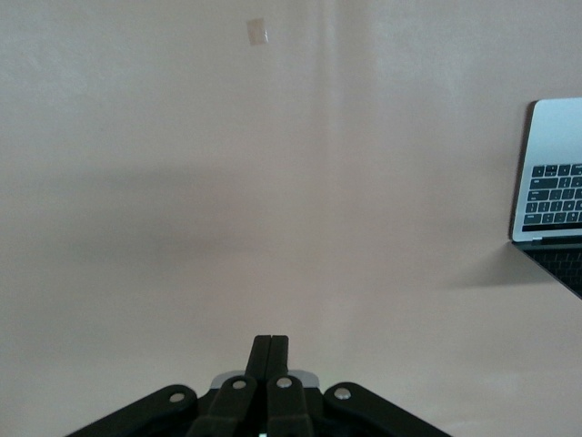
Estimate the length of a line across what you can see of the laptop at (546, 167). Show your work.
Physical size ≈ 23.7 cm
Endpoints: (546, 99), (546, 269)
Size in the image = 269 - 99 = 170 px
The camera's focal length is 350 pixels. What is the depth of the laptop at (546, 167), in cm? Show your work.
Distance = focal length * physical size / size in the image = 350 * 23.7 / 170 = 48.8 cm
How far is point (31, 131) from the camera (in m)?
0.478
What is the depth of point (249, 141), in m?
0.489
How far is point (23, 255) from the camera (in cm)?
53.8
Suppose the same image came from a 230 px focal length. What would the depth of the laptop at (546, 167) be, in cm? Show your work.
Distance = focal length * physical size / size in the image = 230 * 23.7 / 170 = 32.1 cm
